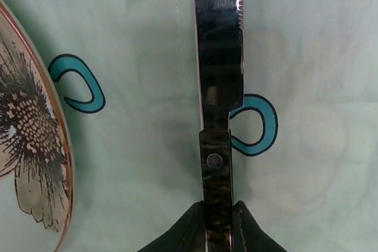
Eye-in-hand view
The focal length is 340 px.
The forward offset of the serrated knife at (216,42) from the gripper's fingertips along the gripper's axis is 0.8in.
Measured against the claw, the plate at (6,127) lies left.
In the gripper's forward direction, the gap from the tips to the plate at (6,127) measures 1.1in.
